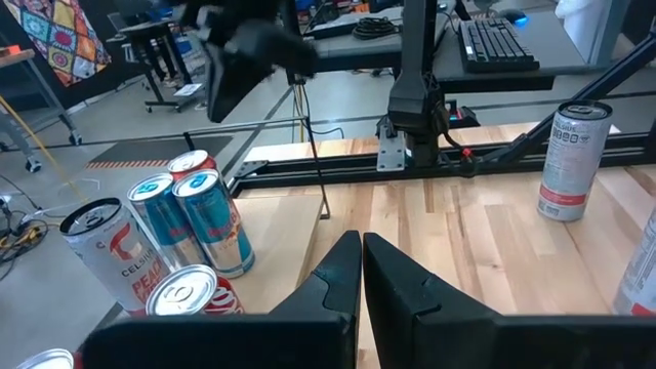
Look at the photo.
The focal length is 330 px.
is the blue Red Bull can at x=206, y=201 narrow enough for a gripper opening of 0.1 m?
yep
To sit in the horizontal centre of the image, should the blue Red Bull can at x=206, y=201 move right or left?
right
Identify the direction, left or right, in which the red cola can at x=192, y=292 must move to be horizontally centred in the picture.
right
